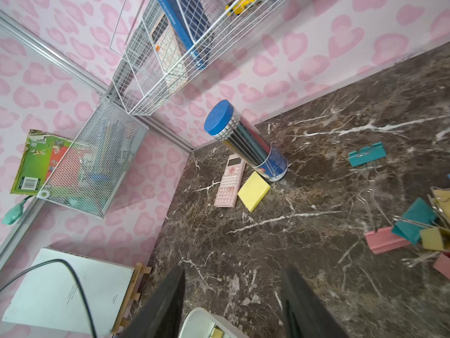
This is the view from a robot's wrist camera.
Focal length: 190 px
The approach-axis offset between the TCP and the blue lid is 28.7 cm.
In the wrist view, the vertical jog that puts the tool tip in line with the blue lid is 1.2 cm up.
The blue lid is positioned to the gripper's left.
